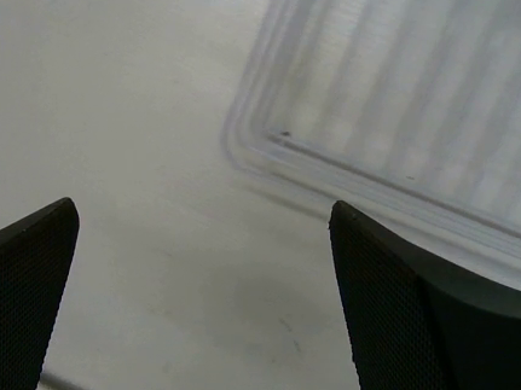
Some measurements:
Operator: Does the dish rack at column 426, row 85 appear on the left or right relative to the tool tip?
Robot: right
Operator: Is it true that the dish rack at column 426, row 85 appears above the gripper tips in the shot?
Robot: yes
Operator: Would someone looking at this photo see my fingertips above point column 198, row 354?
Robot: yes
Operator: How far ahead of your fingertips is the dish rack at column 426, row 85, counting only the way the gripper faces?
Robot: around 19.2 centimeters
